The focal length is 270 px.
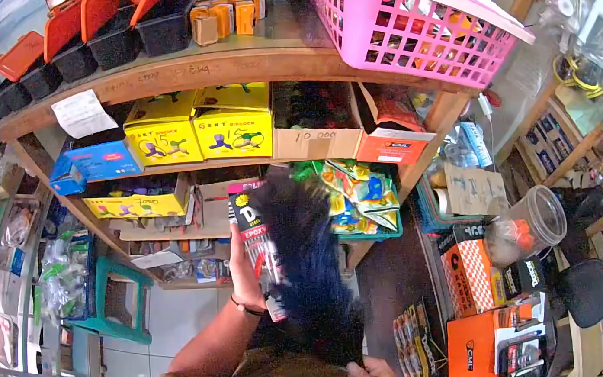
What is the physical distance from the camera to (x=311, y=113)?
632mm

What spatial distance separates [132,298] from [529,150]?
86.06 inches

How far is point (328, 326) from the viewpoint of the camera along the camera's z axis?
0.340 meters

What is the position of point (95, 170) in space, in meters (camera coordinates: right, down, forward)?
(-0.479, -0.056, 0.482)

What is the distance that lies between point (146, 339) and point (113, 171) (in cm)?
106.2

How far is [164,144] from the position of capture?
493 mm

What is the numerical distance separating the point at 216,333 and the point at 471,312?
22.70 inches

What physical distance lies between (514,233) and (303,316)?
583 millimetres

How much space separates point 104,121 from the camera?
0.365m

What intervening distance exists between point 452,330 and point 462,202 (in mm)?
333

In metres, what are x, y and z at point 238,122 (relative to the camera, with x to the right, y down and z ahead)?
(-0.120, -0.128, 0.489)

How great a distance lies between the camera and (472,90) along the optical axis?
1.370 feet

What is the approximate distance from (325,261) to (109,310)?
1.171 metres

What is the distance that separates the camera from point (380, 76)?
39.7 cm

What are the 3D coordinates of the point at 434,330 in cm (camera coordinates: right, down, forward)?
(37.3, 38.4, 59.3)

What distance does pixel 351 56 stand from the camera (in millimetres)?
309

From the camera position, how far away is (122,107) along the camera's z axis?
41.8 cm

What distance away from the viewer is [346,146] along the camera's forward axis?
1.862 ft

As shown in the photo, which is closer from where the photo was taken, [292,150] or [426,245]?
[292,150]

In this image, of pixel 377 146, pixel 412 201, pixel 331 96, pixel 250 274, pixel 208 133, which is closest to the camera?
pixel 250 274

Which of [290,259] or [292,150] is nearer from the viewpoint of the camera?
[290,259]

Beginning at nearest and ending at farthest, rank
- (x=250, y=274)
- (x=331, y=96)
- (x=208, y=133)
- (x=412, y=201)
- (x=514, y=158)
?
(x=250, y=274)
(x=208, y=133)
(x=331, y=96)
(x=412, y=201)
(x=514, y=158)

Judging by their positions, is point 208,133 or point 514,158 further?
point 514,158
